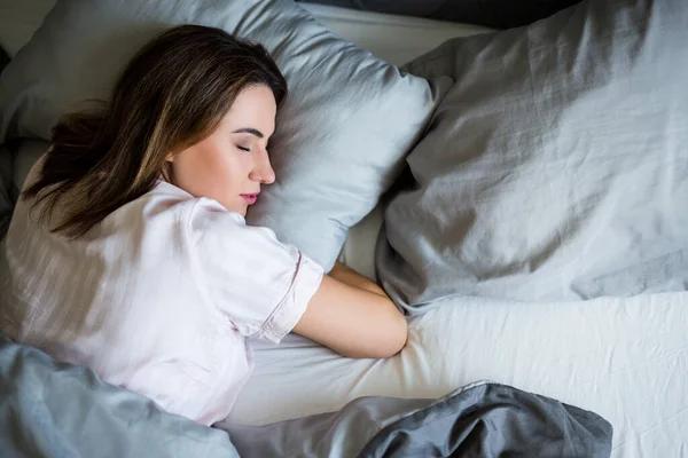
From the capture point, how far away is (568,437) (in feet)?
2.80

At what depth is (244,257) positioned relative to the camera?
865mm

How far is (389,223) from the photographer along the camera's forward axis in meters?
1.09

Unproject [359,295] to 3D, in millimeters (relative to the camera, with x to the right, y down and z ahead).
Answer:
(25, 108, 1007)

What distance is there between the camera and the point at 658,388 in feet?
3.13

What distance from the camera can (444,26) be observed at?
1.31 meters

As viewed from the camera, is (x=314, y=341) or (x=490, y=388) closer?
(x=490, y=388)

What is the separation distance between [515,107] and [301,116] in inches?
13.9

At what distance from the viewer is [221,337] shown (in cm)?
92

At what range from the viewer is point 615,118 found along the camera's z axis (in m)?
0.90

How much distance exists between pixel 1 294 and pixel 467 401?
76 centimetres

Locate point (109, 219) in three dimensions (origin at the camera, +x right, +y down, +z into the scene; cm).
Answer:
(-34, -1, 90)

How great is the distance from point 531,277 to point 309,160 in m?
0.40

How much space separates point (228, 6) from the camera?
1141mm

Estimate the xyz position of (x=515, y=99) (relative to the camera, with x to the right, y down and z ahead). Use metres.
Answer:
(0.26, -0.20, 0.96)

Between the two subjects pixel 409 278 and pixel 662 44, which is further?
pixel 409 278

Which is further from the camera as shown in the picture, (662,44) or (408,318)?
(408,318)

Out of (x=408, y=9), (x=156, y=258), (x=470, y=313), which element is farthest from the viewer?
(x=408, y=9)

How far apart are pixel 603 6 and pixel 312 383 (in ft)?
2.45

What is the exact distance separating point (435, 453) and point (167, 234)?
47 cm

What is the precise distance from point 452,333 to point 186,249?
459 mm

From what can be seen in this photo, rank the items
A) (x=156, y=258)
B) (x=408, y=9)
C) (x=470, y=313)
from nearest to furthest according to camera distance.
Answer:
(x=156, y=258) < (x=470, y=313) < (x=408, y=9)

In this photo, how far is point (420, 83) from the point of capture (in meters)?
1.09
